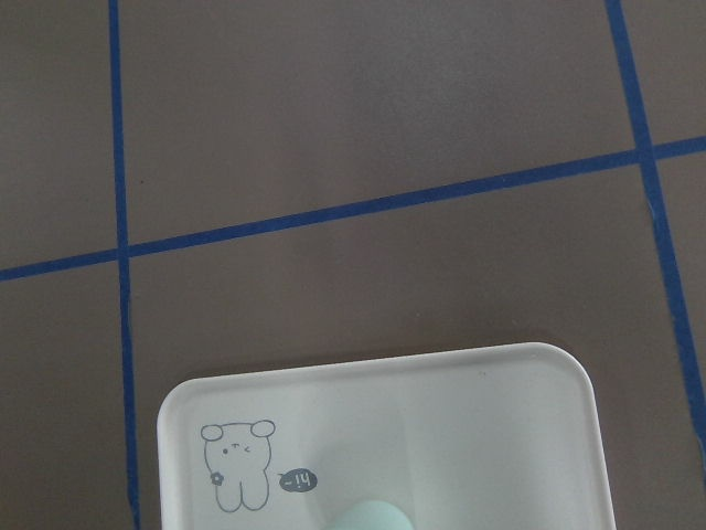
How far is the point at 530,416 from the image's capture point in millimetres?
336

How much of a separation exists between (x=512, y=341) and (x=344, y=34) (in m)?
0.267

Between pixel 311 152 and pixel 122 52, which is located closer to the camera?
pixel 311 152

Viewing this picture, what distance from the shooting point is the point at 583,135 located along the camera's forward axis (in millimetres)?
352

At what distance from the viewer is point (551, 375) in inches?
13.19

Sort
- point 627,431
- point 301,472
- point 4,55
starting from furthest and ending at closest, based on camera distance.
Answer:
1. point 4,55
2. point 301,472
3. point 627,431

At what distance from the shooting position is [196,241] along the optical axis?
16.19 inches

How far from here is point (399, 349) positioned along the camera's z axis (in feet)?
1.195

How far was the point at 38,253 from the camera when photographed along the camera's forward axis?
0.446 meters

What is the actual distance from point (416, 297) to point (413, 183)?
3.30 inches

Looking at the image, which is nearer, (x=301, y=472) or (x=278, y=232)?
(x=301, y=472)

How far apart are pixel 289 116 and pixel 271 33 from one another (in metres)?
0.074

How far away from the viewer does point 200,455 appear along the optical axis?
385 millimetres

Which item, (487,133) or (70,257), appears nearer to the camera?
(487,133)

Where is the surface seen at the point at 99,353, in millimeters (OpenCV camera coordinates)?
(-209, 75, 420)

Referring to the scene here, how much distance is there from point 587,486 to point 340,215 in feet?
0.809

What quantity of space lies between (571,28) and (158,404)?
419mm

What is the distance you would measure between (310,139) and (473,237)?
0.147 metres

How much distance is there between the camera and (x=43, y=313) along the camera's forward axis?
1.436ft

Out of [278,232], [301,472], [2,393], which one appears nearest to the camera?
[301,472]

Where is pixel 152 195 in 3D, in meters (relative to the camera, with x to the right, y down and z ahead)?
(-0.168, -0.056, 0.426)

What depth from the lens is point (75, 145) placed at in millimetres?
451

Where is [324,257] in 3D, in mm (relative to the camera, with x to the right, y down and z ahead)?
(-22, -4, 385)
